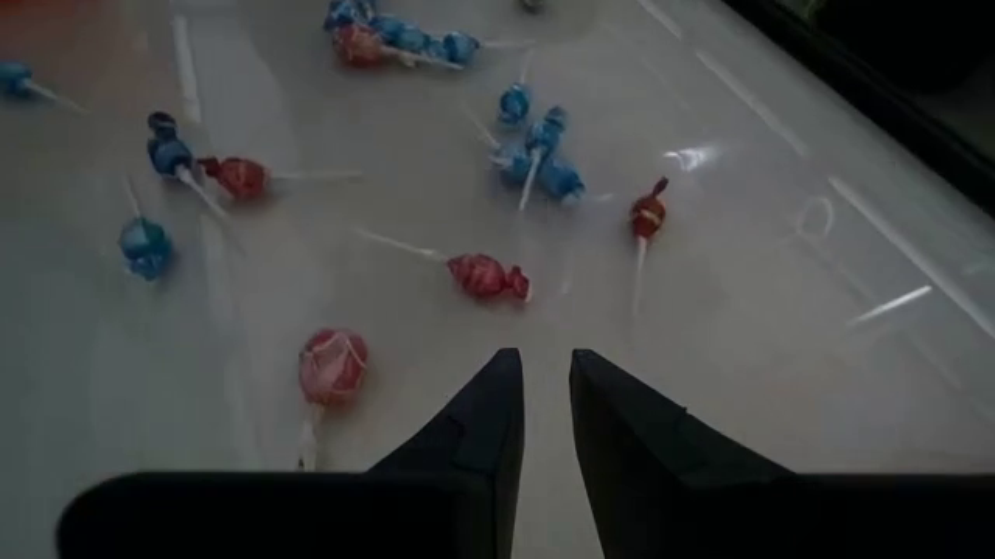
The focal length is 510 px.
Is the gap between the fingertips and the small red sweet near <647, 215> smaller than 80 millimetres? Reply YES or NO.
NO
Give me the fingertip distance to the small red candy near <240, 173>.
Approximately 22.9 centimetres.
